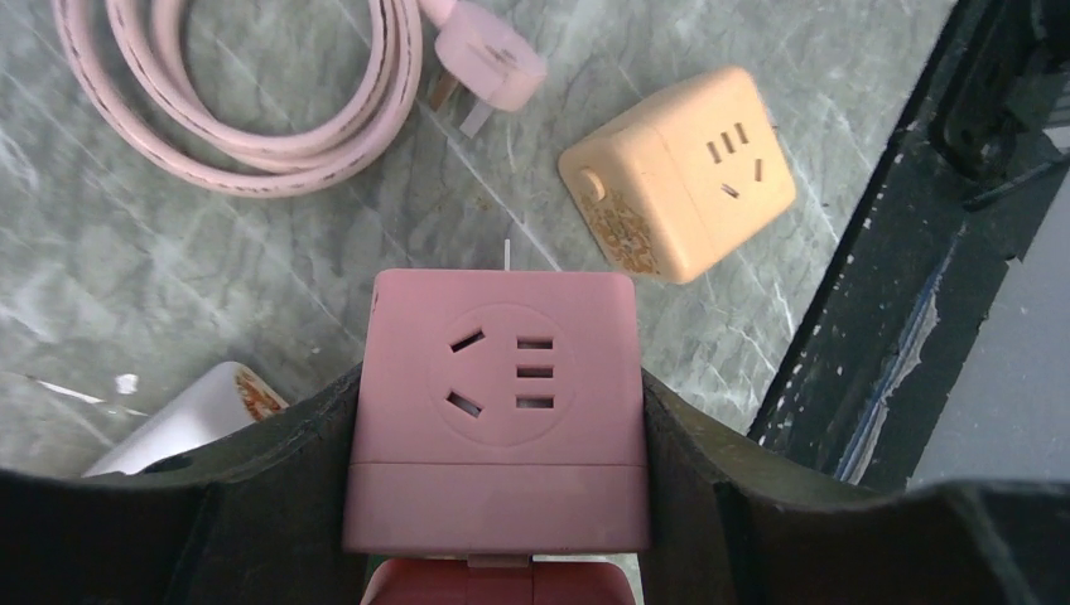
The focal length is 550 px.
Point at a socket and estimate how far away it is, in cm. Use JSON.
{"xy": [678, 175], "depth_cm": 17.5}
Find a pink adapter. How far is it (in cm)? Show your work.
Location: (500, 463)
Endpoints: (354, 436), (643, 438)
Size in the image = sqrt((643 - 354)^2 + (438 - 436)^2) = 289 px
Physical size ≈ 5.8 cm
Depth = focal length * physical size / size in the image = 550 * 5.8 / 289 = 11.0 cm
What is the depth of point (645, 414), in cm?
11.4
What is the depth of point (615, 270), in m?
0.24
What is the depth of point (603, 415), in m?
0.11
